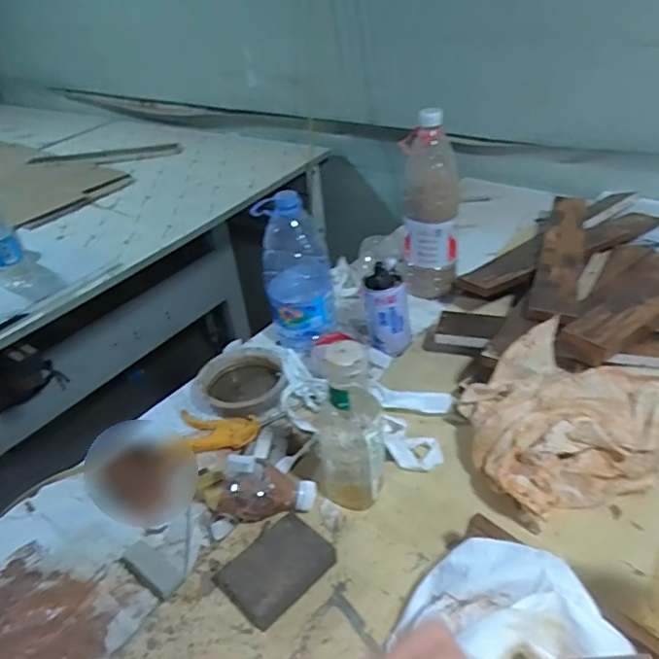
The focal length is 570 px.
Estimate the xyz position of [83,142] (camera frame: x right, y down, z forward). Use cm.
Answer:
(-85.0, -64.5, 195.7)

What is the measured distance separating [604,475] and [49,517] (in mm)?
679

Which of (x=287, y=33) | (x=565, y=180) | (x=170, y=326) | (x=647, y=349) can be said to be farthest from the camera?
(x=170, y=326)

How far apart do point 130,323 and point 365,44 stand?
107.7 cm

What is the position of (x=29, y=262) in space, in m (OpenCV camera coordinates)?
(-0.693, -0.154, 1.312)

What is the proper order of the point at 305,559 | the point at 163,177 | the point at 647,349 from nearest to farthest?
the point at 305,559, the point at 647,349, the point at 163,177

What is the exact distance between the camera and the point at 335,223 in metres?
1.726

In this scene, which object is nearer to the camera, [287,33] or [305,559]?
[305,559]

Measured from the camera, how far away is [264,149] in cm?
157.7

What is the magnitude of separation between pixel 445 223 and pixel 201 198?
2.552 feet

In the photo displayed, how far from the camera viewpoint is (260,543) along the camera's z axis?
1.997 ft

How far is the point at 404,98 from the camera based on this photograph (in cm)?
143.7

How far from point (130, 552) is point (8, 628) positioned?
139mm

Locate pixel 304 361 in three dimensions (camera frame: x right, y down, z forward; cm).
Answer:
(-3.9, 5.0, 89.7)

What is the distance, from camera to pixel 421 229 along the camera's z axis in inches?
36.21

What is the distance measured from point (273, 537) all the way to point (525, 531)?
0.885ft

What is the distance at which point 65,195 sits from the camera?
5.058 feet

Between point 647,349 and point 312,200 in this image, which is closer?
point 647,349

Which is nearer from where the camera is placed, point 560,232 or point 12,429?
point 560,232

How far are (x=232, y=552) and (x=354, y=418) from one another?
0.210m

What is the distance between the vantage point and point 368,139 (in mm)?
1536

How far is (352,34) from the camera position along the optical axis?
1317 millimetres

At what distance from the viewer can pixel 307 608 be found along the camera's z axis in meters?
0.567
